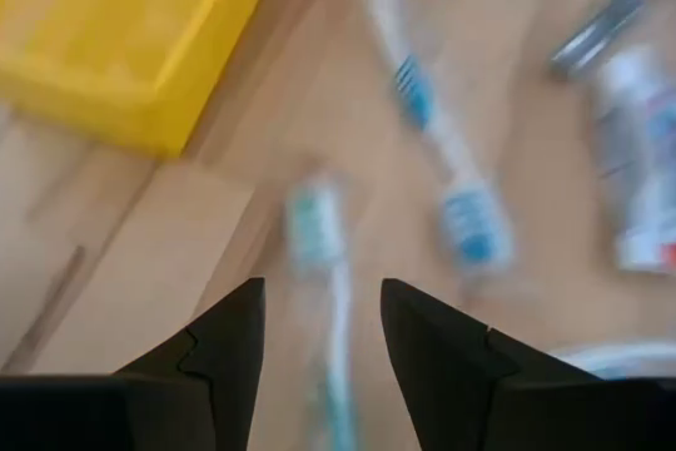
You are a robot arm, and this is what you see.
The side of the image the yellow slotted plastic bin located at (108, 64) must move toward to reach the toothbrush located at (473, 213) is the right.
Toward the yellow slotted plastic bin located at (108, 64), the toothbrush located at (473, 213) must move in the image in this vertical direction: up.
